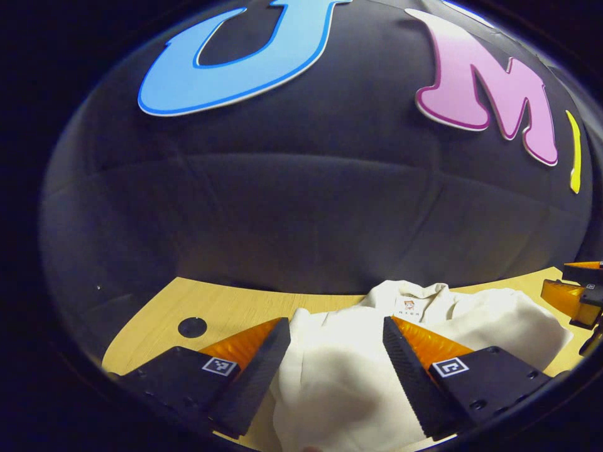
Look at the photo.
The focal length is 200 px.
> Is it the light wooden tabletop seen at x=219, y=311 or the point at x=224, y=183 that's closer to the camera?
point at x=224, y=183
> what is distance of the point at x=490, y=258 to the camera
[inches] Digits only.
10.9
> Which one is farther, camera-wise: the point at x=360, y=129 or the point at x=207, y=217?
point at x=207, y=217
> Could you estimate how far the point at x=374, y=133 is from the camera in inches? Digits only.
8.5
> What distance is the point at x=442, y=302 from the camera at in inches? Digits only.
11.5
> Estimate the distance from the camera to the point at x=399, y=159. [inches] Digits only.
9.0
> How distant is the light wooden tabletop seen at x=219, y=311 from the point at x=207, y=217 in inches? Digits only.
8.3
